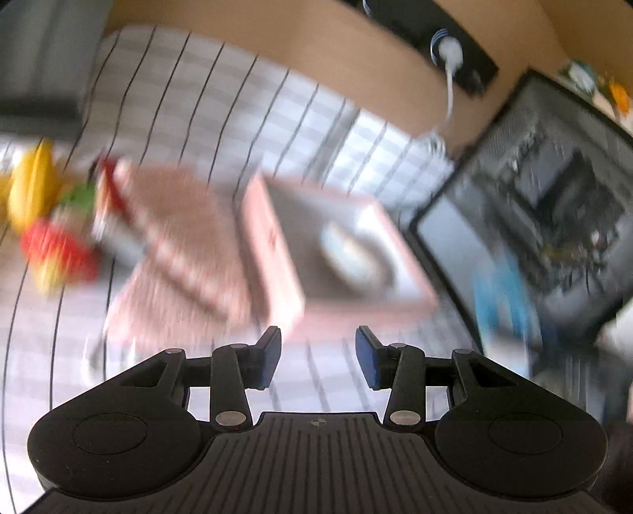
Operator: Tell me the distance from the viewpoint to point x=524, y=182. Use mm. Digits only.
Robot: 349
Operator: Say the depth of point x=311, y=137. Use mm. Digits only.
Robot: 395
Operator: From where this photo was taken, how far away is the black grid at x=222, y=119 (mm)? Digits only.
Robot: 334
Operator: Point x=508, y=394 and point x=121, y=216: which of them is farther from the lens?
Robot: point x=121, y=216
Operator: Need the farther of point x=77, y=365 and point x=480, y=99 from the camera.
Robot: point x=480, y=99
Operator: What's the distance to point x=392, y=95 from the camera position (mm)? Digits only.
Robot: 396
